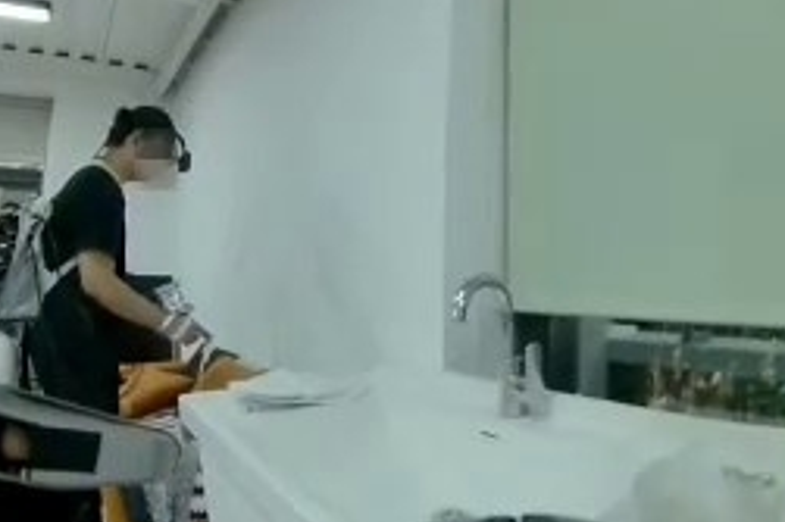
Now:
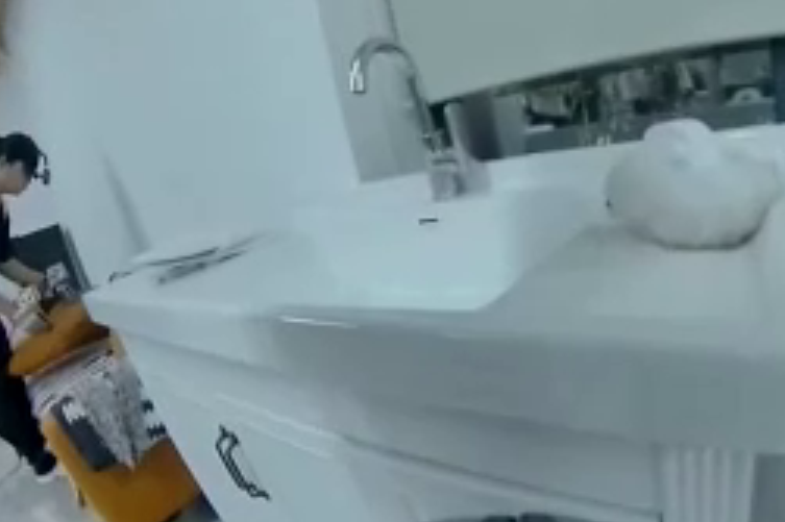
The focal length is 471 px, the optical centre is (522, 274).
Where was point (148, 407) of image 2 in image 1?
[198, 493]
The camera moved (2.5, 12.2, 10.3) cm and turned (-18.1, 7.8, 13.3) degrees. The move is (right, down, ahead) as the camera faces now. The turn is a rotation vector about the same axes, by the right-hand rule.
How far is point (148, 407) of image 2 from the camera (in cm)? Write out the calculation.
Match in image 1: (198, 493)
Lens distortion: too large to triangulate
Estimated depth ≈ 94.7 cm
